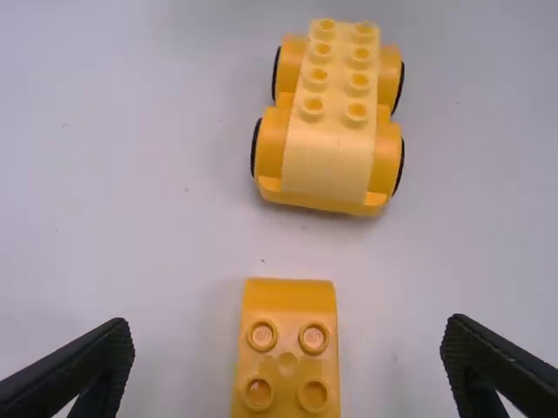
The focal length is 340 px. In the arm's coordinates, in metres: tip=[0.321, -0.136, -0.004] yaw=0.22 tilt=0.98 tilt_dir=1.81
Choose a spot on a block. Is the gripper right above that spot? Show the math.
Block: pixel (288, 367)
Going straight down, the gripper lands at: (290, 343)
Gap right in the picture ≈ -0.001 m
Gap up in the picture ≈ -0.007 m
Picture right, in the arm's axes = (cos(yaw), sin(yaw)) = (cos(0.22), sin(0.22)) = (0.976, 0.218)
Picture up, in the arm's axes = (-sin(yaw), cos(yaw)) = (-0.218, 0.976)
Move = gap right * picture right + gap up * picture up = -0.001 * (0.976, 0.218) + (-0.007) * (-0.218, 0.976) = (0.001, -0.007) m
Goal = tip + move = (0.321, -0.136) + (0.001, -0.007) = (0.322, -0.143) m
Length of the move = sqrt(0.001^2 + (-0.007)^2) = 0.007 m
Lined up (within 0.02 m)? 0.007 < 0.02, so yes
